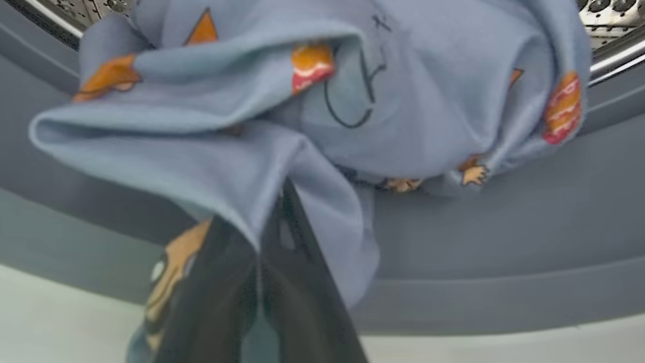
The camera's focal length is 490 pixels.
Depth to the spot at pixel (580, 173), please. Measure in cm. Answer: 14.5 cm
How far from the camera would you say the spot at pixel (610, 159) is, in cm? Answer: 14.4 cm
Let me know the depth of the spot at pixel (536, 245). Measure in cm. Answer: 13.2 cm
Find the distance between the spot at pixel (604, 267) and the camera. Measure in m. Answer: 0.122 m
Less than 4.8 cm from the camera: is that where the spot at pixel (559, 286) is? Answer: No
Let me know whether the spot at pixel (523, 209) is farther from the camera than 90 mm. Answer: Yes
